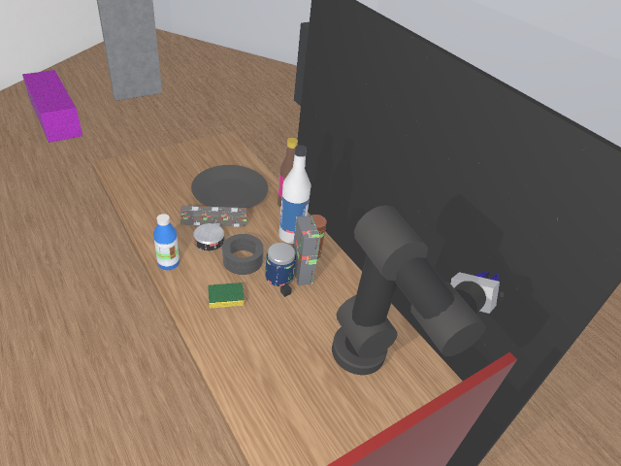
> Work out how far the box located at (306, 249) is from the camera's viewpoint. No need to be exact.
4 feet
> Need depth of the bottle located at (294, 196) from the camera. No need to be exact.
4 feet
> Depth reading at point (363, 365)? No need to be exact.
4 feet
> Does the camera see point (221, 184) from a shorter distance than point (255, 277)? True or false?
False
> what depth is the can located at (209, 237) at
No need to be exact.
4 feet
> Let me know the depth of point (473, 125). No need to be exact.
4 feet
> How much extra depth does point (612, 437) have over point (271, 401)? No need to be exact.
3 feet
> What's the range from the camera to point (277, 229)? No need to be exact.
5 feet
